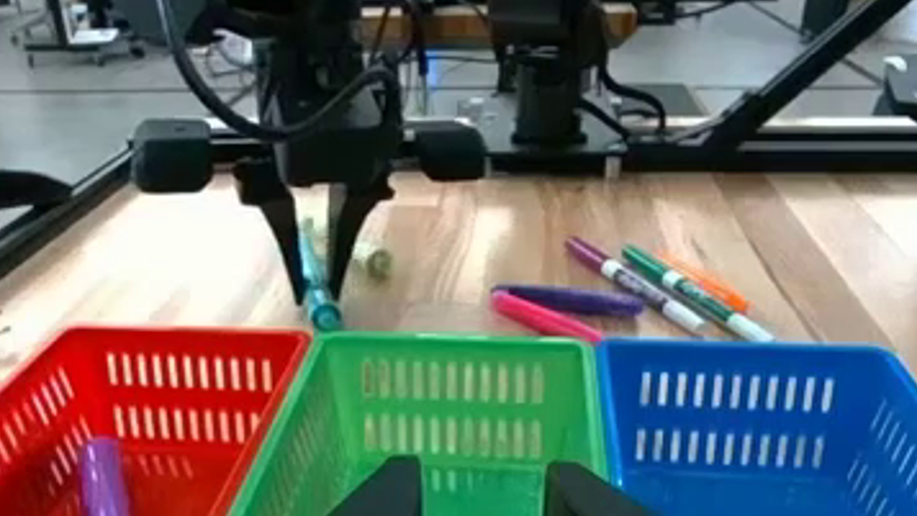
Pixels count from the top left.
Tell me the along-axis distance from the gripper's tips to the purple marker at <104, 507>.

17.6 centimeters more.

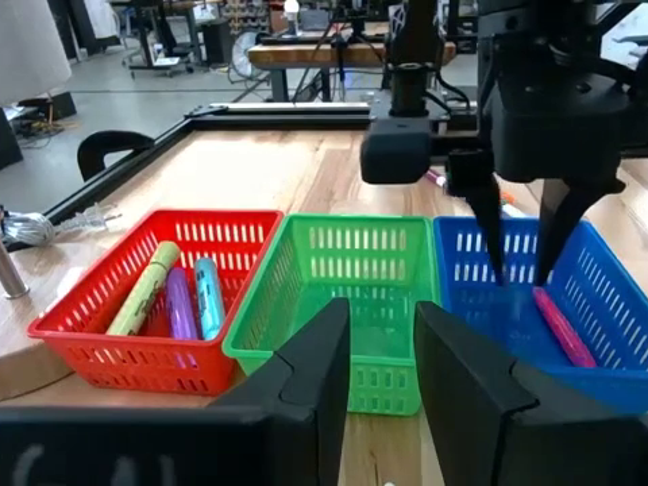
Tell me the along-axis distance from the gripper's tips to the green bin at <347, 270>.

23.4 centimeters more.

